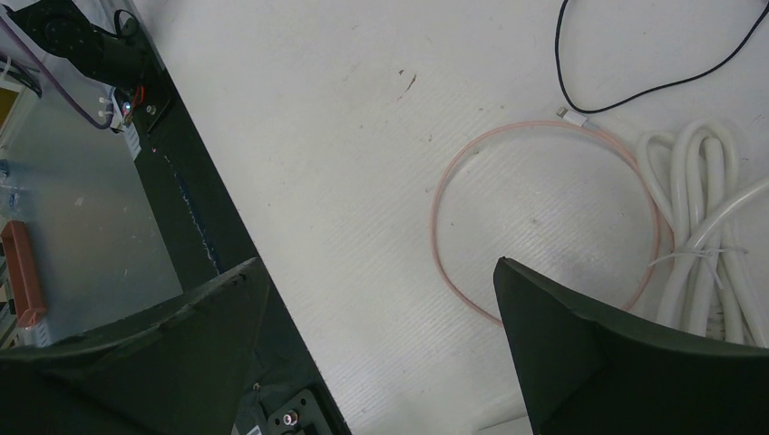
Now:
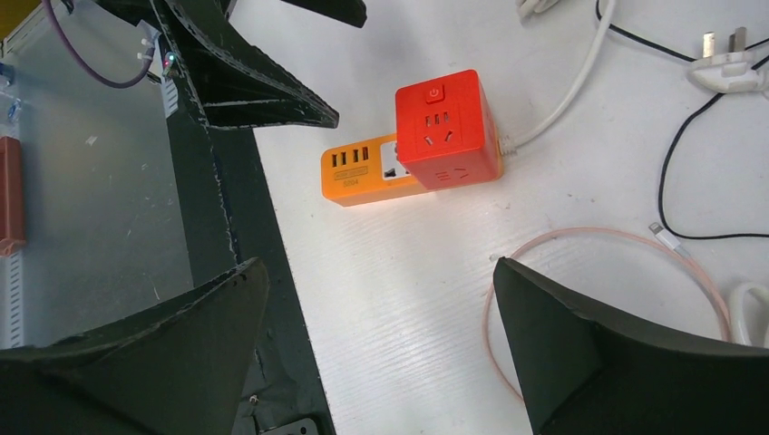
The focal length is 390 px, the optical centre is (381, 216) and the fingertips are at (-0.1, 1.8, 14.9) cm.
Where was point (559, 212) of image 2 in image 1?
[475, 127]
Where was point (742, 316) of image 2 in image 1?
[647, 164]
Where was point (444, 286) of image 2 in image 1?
[394, 230]
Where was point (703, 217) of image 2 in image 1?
[603, 87]
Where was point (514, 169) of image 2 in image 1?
[426, 102]
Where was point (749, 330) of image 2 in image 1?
[656, 174]
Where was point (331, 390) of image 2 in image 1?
[318, 356]
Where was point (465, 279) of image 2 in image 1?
[410, 218]
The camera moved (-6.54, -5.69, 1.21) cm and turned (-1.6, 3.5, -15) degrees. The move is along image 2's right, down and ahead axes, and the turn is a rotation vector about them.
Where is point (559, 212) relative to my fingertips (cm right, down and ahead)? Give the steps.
In image 1: (475, 127)
Lens distortion: small
Corrected for the turn = (475, 127) rotated by (1.6, -3.5, 15) degrees = (472, 141)
Parallax in x = 472 - 559 = -87 px
Pixels from centre = 472 - 381 = 91 px
Depth = (focal length * move right - pixels from centre * move ahead) / parallax = (390 * (-6.54) - 91 * 1.21) / (-87) = (-2550.6 - 110.11) / (-87) = -2660.71 / (-87) = 30.6 cm
Right of the camera ~ 14.2 cm
Down from the camera ~ -0.3 cm
Offset = (right, down, depth) - fingertips = (14.2, -0.3, 30.6) - (-0.1, 1.8, 14.9) = (14.3, -2.1, 15.7) cm
Would the fingertips close on that exact spot? no
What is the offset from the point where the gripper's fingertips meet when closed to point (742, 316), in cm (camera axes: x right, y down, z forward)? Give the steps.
In image 1: (647, 164)
Lens distortion: small
Corrected for the turn = (647, 164) rotated by (1.6, -3.5, 15) degrees = (620, 220)
Parallax in x = 620 - 742 = -122 px
Pixels from centre = 620 - 381 = 239 px
Depth = (focal length * move right - pixels from centre * move ahead) / parallax = (390 * (-6.54) - 239 * 1.21) / (-122) = (-2550.6 - 289.19) / (-122) = -2839.79 / (-122) = 23.3 cm
Right of the camera ~ 22.1 cm
Down from the camera ~ 6.2 cm
Offset = (right, down, depth) - fingertips = (22.1, 6.2, 23.3) - (-0.1, 1.8, 14.9) = (22.2, 4.4, 8.4) cm
Would the fingertips close on that exact spot? no
